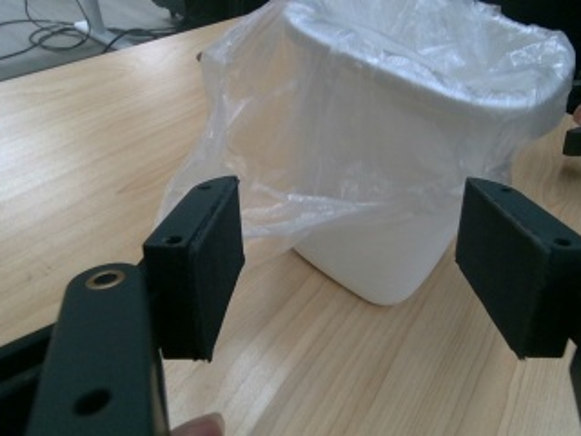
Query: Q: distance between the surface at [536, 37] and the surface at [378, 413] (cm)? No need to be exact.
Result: 23 centimeters
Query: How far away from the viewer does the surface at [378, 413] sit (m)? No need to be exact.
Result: 0.21 meters
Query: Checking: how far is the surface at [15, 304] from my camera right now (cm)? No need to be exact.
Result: 24 centimeters
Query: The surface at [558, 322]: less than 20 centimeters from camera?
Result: Yes
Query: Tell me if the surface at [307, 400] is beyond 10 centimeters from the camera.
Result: Yes
